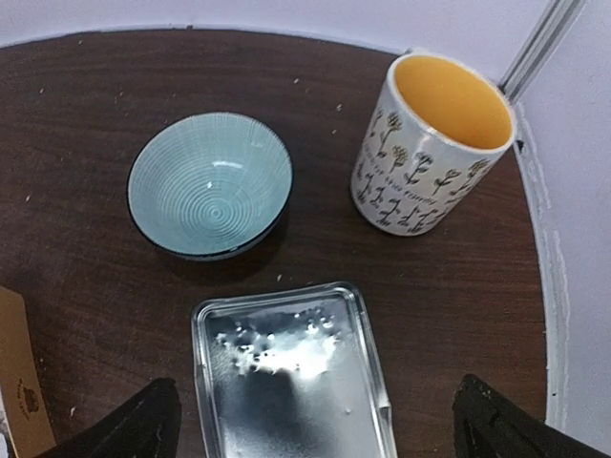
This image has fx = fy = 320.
[request] Would the flower-patterned mug get closer to the centre if the camera's view shifted left?
[reply] No.
[request] The flower-patterned mug would linger in the frame longest under a pan in which direction, right or left?
[reply] Right.
[request] If the image centre were the origin and the x-axis pointed left, would the pale blue-green bowl @ (211, 181)'s x value be positive or negative?
[reply] Positive.
